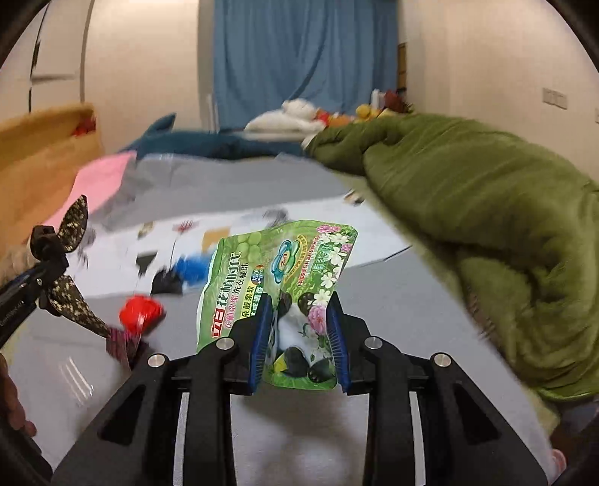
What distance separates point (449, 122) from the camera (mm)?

527mm

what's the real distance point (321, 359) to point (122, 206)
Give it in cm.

91.2cm

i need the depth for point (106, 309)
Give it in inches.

11.9in

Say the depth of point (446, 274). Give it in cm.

37.4cm

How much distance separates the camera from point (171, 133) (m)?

0.946m

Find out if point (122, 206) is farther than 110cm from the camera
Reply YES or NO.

NO

